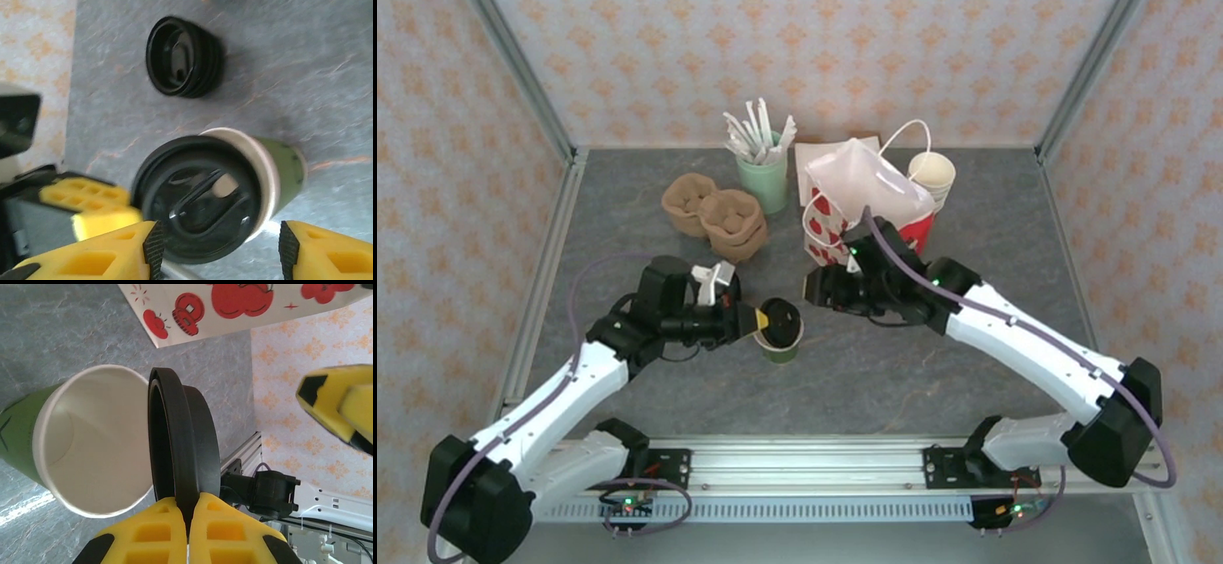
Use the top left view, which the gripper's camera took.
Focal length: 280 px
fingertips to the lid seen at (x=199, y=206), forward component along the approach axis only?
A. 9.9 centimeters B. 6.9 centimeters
B

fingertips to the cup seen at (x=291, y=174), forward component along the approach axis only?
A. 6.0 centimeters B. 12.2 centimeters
B

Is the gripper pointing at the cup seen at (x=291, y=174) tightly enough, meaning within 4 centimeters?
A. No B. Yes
A

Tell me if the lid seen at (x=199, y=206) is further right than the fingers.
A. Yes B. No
B

